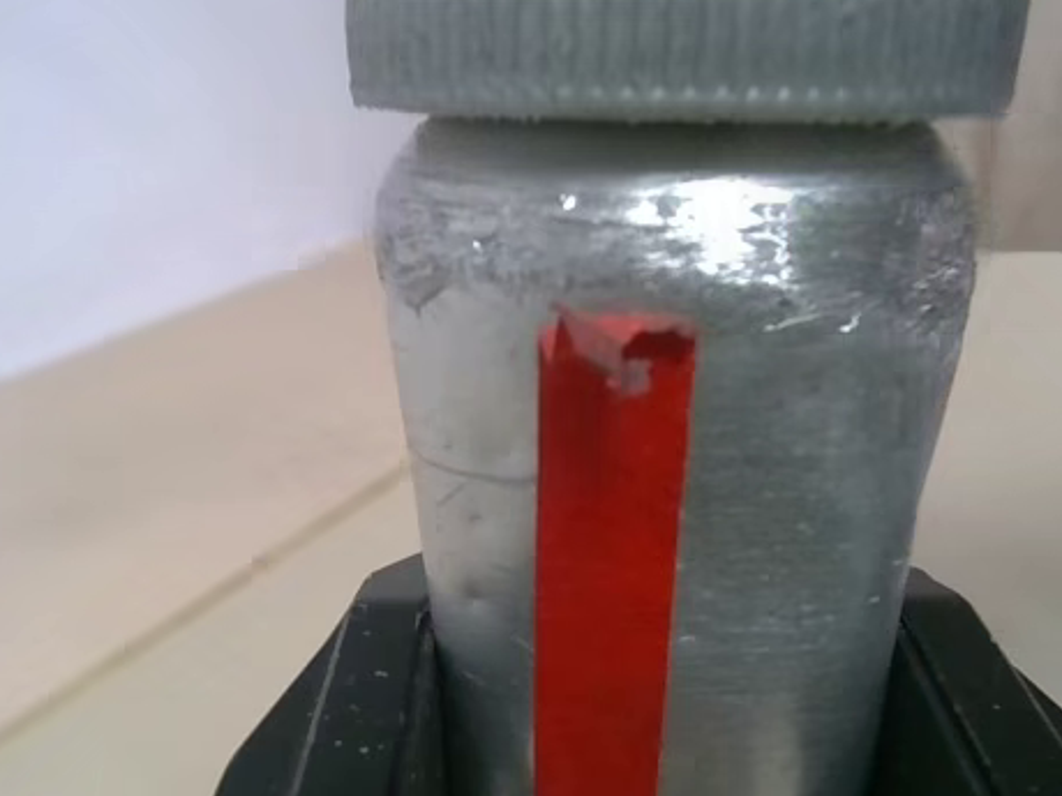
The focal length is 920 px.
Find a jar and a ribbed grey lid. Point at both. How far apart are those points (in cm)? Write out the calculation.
Jar: pixel (733, 427), depth ≈ 5.9 cm
Ribbed grey lid: pixel (684, 33), depth ≈ 5.3 cm
Difference in the image plane ≈ 2.3 cm
Depth difference = 5.9 − 5.3 = 0.6 cm
Distance = √(difference in the image plane² + depth difference²) = √(2.3² + 0.6²) = 2.4 cm
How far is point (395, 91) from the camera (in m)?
0.06
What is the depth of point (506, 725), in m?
0.07
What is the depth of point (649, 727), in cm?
6.3
